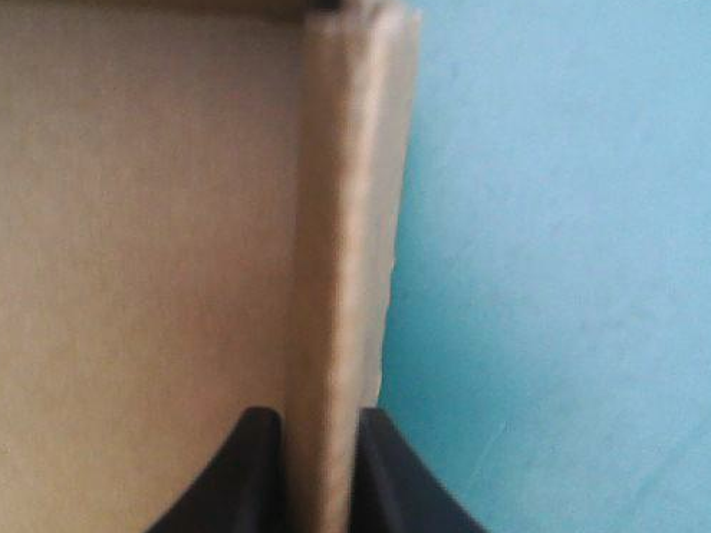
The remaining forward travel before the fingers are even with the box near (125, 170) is 86 millimetres.
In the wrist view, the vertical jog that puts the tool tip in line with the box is 31 millimetres up.
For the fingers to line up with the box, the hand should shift 51 millimetres left.
